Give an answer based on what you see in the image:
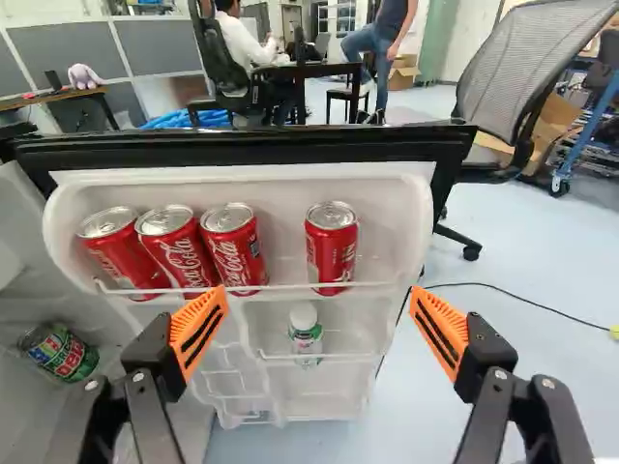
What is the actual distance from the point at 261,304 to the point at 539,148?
2379 millimetres

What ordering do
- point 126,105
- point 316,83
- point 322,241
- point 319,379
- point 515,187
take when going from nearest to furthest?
point 322,241 → point 319,379 → point 515,187 → point 126,105 → point 316,83

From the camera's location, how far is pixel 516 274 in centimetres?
113.8

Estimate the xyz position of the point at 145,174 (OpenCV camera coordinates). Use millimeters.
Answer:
(-176, -67, 232)

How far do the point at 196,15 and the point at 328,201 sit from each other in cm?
225.5

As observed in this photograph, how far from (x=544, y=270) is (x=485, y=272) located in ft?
1.019

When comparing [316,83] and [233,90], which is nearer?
[233,90]

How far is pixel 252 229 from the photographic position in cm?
23.7

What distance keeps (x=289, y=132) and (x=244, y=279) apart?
0.531ft

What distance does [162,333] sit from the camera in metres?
0.118

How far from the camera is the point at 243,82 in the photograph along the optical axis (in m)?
1.907

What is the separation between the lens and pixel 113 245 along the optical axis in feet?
0.733

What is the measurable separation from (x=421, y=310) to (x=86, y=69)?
3191 mm

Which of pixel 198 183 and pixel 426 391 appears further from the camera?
pixel 426 391

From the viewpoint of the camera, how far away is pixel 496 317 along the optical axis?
960mm

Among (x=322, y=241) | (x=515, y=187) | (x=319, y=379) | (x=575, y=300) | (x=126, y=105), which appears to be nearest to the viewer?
(x=322, y=241)

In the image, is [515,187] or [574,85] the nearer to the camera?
[515,187]

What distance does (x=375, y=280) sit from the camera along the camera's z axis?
29.3cm

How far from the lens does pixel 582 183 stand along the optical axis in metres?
1.889

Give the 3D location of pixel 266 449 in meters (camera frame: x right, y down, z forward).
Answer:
(-0.142, 0.566, 0.618)

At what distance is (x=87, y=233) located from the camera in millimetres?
221

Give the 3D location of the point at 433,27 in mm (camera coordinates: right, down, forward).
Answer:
(2663, -4958, 5245)

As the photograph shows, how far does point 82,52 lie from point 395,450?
3.866 m
